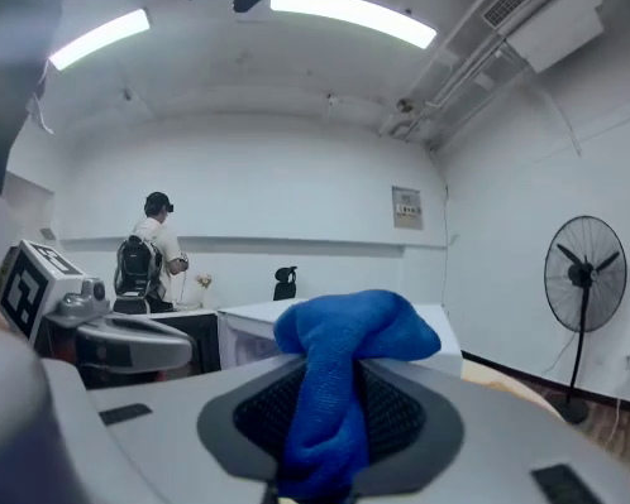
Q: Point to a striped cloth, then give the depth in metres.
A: Not found.
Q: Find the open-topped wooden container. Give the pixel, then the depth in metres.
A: No open-topped wooden container visible.
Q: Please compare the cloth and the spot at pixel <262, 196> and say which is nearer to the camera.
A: The cloth.
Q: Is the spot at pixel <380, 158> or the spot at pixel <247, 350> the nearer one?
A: The spot at pixel <247, 350>.
